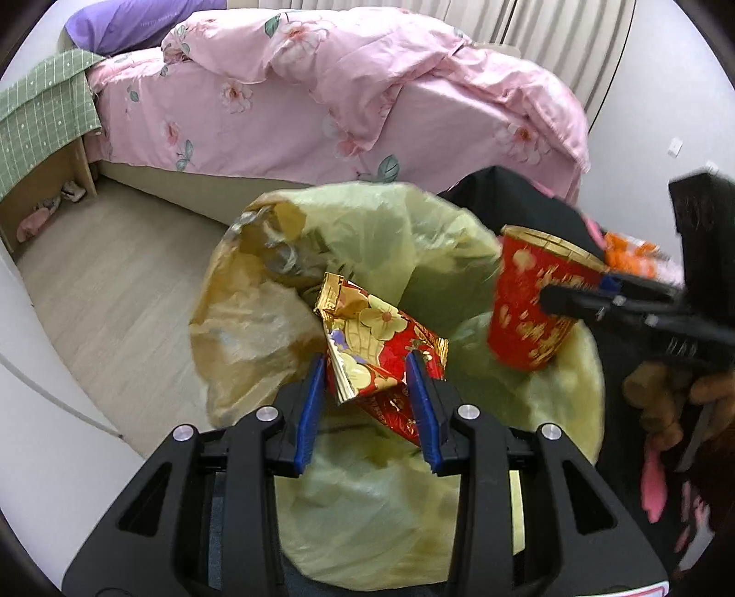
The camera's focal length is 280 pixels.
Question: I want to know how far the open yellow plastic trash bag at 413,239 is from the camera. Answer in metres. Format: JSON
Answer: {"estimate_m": 0.197}

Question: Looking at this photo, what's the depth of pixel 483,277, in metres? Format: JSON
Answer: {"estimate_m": 0.225}

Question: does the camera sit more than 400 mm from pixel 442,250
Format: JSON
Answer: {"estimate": false}

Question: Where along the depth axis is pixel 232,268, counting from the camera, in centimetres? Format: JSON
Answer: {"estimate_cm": 12.1}

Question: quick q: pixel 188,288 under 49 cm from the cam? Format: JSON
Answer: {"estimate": false}

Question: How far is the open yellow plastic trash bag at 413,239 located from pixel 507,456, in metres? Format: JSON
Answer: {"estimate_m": 0.163}

